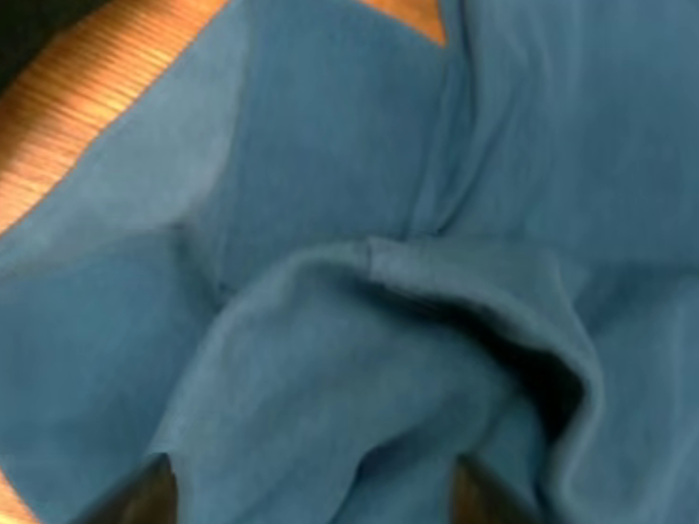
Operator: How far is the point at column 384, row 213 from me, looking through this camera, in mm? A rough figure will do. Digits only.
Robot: 223
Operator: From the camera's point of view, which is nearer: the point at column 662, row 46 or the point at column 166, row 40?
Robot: point at column 166, row 40
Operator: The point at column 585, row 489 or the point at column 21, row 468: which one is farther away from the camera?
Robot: point at column 585, row 489
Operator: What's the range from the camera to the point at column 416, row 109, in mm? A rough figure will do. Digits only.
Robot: 234
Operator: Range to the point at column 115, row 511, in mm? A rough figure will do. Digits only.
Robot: 71
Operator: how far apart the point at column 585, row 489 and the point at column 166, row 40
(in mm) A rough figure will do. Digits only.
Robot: 222
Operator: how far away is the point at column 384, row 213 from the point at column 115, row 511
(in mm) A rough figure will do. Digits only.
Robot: 164
